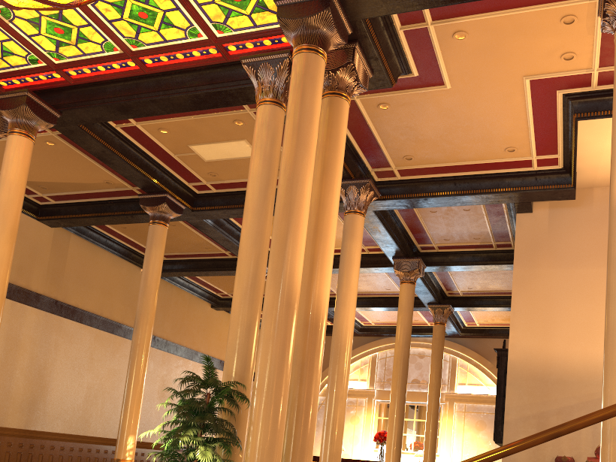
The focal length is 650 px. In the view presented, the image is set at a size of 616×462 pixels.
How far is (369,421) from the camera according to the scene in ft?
73.9

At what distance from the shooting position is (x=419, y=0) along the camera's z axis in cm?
725

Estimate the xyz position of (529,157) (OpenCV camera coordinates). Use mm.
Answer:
(3484, -1138, 10636)

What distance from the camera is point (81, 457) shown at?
1548cm

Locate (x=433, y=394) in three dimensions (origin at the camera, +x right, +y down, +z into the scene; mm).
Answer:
(3565, 4493, 17572)

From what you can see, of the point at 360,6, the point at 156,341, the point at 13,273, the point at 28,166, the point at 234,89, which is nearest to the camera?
the point at 360,6

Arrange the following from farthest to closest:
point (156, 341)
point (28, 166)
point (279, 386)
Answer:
point (156, 341) > point (28, 166) > point (279, 386)

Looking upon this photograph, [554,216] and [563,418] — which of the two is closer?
[563,418]

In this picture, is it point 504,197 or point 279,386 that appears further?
point 504,197

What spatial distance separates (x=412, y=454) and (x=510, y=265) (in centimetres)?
993

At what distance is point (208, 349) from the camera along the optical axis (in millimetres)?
21287

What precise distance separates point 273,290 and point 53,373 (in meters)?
10.5

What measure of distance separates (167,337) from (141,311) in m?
7.31

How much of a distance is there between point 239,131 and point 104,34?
2.60 meters

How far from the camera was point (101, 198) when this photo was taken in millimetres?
14208

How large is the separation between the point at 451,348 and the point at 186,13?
16737mm

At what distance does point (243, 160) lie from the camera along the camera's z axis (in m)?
11.8

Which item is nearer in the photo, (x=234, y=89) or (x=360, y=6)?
(x=360, y=6)

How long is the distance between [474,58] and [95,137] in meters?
5.98

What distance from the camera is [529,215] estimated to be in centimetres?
1187

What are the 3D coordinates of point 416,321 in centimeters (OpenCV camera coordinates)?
(374, 306, 2199)

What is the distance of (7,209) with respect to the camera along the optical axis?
944cm

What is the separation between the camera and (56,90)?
10224 mm
